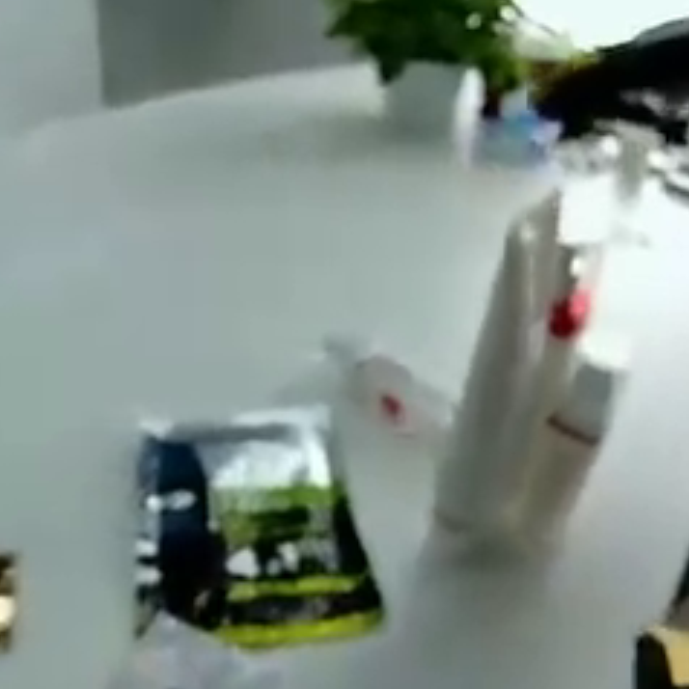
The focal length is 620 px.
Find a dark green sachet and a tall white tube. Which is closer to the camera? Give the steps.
Dark green sachet: at (264, 528), depth: about 31.3 cm
Tall white tube: at (505, 360), depth: about 21.2 cm
Depths: 21.2 < 31.3
Closer: tall white tube
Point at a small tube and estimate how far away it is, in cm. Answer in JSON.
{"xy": [380, 383], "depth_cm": 37.7}
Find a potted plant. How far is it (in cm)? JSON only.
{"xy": [435, 10], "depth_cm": 81.9}
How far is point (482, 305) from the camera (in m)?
0.500
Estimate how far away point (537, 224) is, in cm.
19.0
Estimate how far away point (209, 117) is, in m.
1.041
